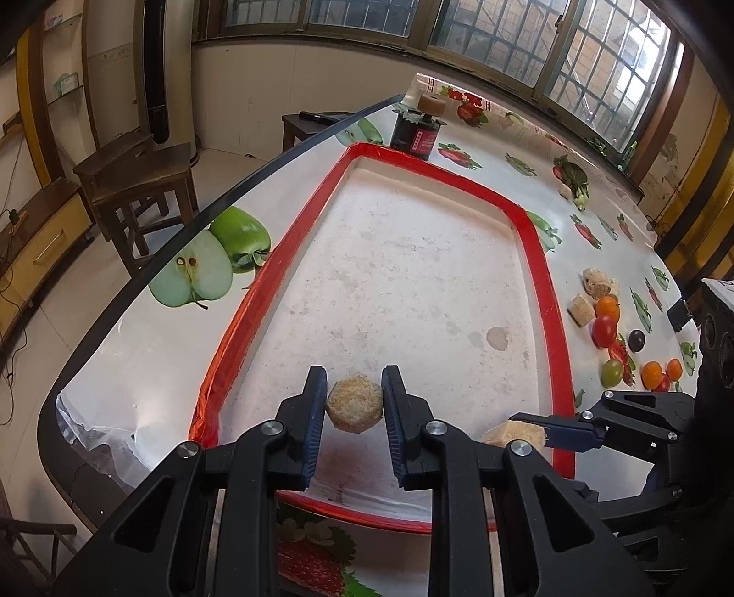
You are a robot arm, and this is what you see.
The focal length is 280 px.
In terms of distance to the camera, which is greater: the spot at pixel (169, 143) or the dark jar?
The spot at pixel (169, 143).
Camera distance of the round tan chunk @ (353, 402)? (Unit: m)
0.105m.
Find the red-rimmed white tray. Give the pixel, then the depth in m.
(293, 244), 0.173m
